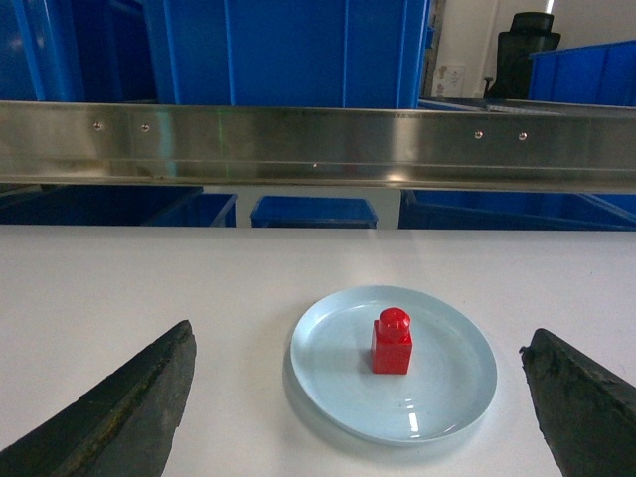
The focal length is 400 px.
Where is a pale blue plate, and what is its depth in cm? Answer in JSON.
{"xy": [328, 383], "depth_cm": 34.2}
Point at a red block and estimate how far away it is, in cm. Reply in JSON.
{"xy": [391, 342], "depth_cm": 33.5}
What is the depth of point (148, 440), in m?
0.077
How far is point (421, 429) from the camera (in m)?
0.304
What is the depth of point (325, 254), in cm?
53.0
